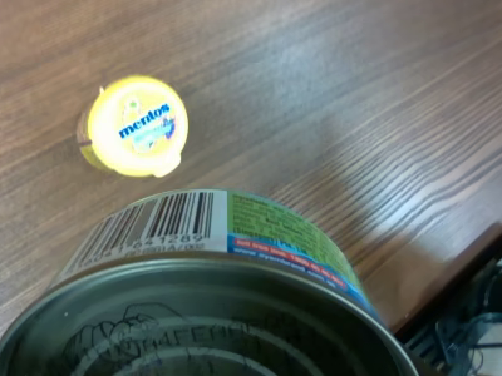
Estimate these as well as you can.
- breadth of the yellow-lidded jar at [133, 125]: 2.2 inches
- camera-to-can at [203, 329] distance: 2.8 inches
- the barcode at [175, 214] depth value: 3.0 inches
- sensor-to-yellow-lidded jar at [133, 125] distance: 8.8 inches
